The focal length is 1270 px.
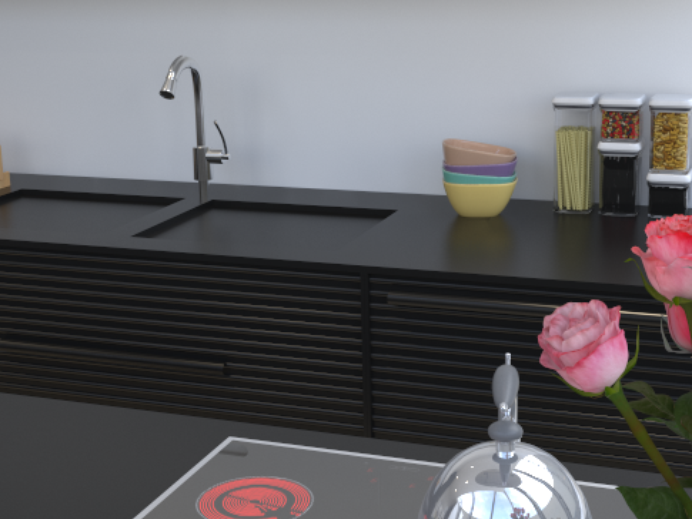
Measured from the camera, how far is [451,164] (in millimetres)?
3325

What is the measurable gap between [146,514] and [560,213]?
76.8 inches

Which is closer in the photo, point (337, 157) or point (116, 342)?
point (116, 342)

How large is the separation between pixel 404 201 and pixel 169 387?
87 centimetres

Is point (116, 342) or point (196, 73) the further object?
point (196, 73)

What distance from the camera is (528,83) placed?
3502mm

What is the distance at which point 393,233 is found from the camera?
3220 millimetres

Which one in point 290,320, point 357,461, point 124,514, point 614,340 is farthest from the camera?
point 290,320

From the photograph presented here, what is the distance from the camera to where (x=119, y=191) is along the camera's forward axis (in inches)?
150

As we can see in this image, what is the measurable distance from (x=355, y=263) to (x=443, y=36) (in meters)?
0.92

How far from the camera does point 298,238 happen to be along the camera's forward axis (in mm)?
3261

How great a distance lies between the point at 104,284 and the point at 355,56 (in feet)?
3.37

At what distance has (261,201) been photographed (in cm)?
363

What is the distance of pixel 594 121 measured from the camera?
3354 millimetres

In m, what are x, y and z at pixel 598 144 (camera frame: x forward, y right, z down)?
(3.31, 0.66, -0.30)

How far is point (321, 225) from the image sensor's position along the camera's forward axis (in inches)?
134

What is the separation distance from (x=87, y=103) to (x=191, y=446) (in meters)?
2.32

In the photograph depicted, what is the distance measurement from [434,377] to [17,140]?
6.19 ft

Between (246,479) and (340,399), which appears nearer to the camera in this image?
(246,479)

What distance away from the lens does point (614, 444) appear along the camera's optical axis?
2817 mm

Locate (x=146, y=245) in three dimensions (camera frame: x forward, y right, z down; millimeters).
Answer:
(3150, -497, -34)

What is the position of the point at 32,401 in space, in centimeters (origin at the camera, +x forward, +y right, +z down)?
(212, -52, 24)

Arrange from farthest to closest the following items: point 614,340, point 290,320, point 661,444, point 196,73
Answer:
point 196,73, point 290,320, point 661,444, point 614,340
